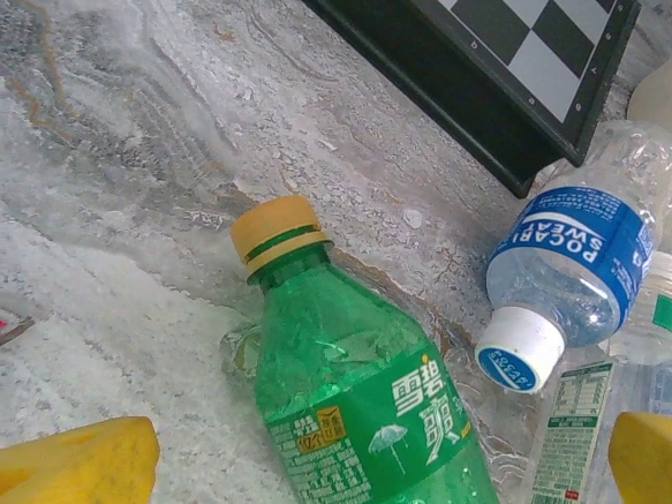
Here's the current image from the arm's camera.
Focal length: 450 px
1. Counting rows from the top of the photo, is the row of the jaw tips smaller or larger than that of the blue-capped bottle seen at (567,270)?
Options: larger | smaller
larger
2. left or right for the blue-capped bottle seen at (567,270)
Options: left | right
right
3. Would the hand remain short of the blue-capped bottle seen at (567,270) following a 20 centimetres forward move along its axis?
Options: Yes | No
No
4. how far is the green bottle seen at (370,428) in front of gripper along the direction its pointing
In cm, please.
2.3 centimetres
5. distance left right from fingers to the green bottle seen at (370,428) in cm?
0.3 centimetres to the left
